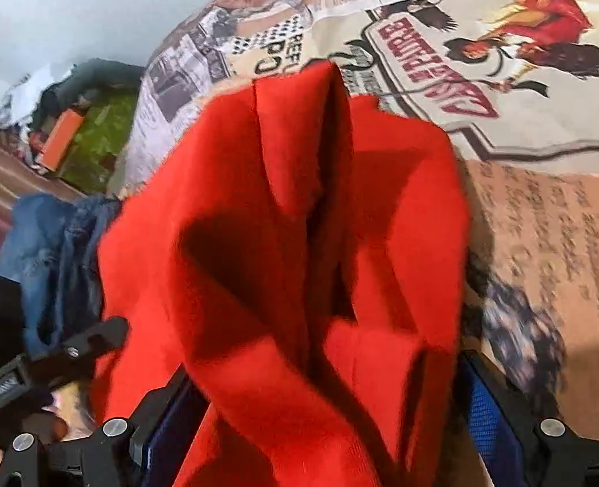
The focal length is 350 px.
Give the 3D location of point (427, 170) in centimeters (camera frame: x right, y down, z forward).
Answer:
(4.9, -2.9, 12.9)

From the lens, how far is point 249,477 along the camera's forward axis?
95mm

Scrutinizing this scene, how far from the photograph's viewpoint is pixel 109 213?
0.390m

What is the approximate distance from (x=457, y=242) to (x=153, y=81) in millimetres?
606

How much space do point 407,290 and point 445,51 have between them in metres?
0.275

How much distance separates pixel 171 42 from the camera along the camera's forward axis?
1.806 feet

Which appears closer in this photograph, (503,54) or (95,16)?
(503,54)

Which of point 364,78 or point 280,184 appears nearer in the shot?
point 280,184

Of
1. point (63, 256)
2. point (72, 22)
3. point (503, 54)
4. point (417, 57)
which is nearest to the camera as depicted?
point (503, 54)

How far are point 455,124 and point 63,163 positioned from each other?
5.566 ft

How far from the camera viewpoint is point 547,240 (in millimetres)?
106

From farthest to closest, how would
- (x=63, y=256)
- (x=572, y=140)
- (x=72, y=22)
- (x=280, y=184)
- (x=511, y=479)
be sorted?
(x=72, y=22) → (x=63, y=256) → (x=572, y=140) → (x=280, y=184) → (x=511, y=479)

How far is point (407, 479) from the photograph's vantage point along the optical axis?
0.264 ft

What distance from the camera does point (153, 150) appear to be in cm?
50.7

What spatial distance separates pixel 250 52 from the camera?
46.2 centimetres

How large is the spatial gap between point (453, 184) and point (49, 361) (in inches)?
8.40

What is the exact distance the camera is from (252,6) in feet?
1.619

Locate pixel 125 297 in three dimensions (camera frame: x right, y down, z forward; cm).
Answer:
(-10.1, 2.9, 18.5)

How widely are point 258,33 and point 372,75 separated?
27.8 cm

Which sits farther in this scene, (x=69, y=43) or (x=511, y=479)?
(x=69, y=43)

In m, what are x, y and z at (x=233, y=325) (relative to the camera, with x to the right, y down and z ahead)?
(-0.017, 0.021, 0.087)

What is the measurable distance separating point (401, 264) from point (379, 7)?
1.281ft

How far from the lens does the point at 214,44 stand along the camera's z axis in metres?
0.497
